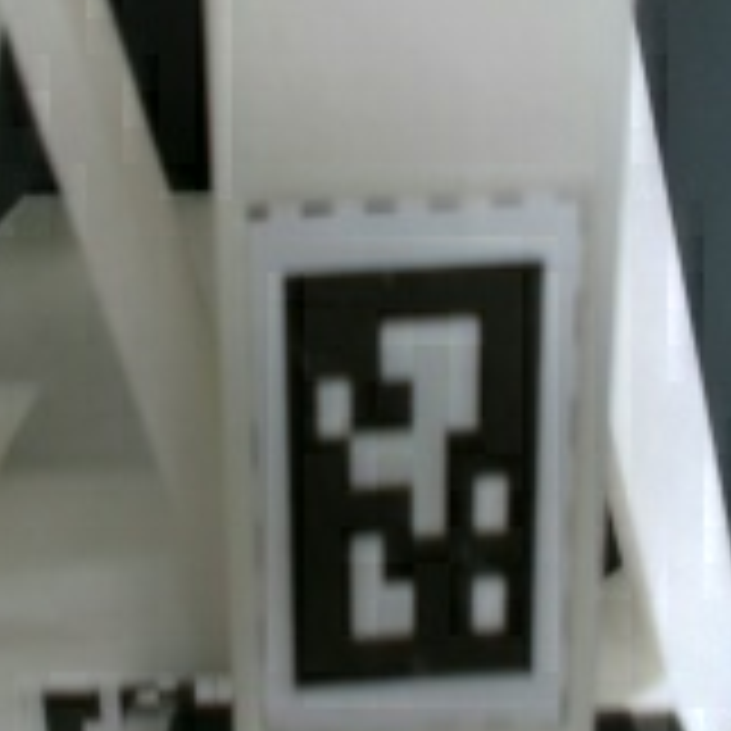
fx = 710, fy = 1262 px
**Question:** what's the real distance the spot at (x=665, y=501) to the spot at (x=692, y=587)
**Answer:** About 1.5 cm.

**Question:** Between the spot at (x=706, y=279) and the spot at (x=656, y=460), how far is it?
**Answer:** About 4.0 cm.

**Question:** For this image, determine the depth of the spot at (x=665, y=501).
**Answer:** About 16.9 cm.

**Question:** How far is the spot at (x=633, y=424) from me, looking through this camera?
**Answer:** About 16.4 cm.

**Question:** So how far away from us is the spot at (x=656, y=460) in this picture?
**Answer:** About 16.6 cm.

**Question:** What depth does the camera see the spot at (x=715, y=152) at?
**Answer:** About 18.2 cm.

